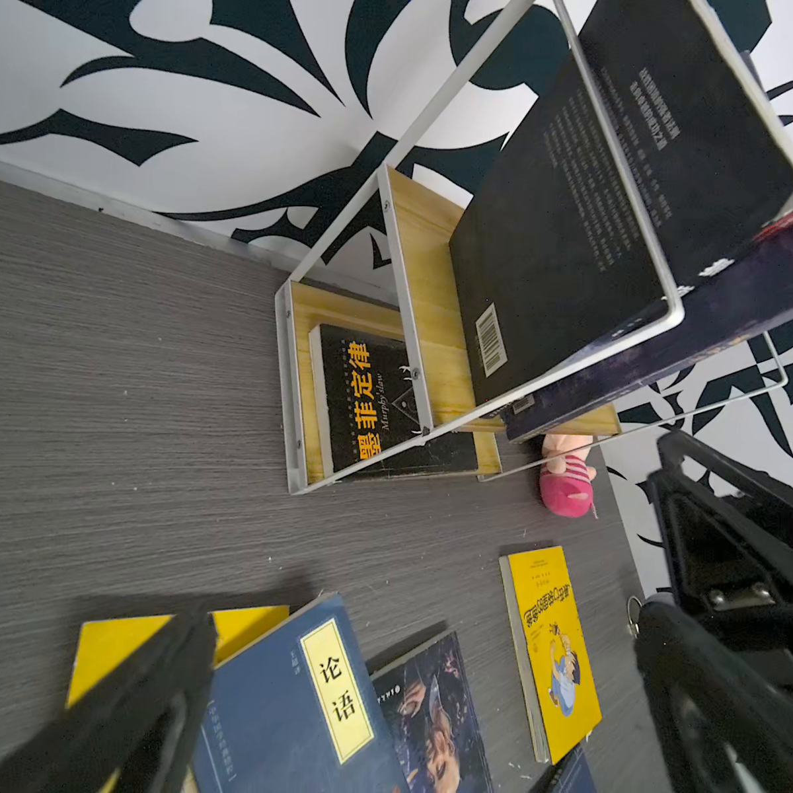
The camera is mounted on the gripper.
Query: Need the left-right offset of the navy book at 295,731 wrt the fingertips.
Result: left 9.3 cm
Query: Alignment to the black book at 550,257, two components please: lateral and vertical.
Result: right 7.6 cm and up 3.2 cm
Query: For this image, determine the depth of the navy book at 295,731.
Result: 32.9 cm
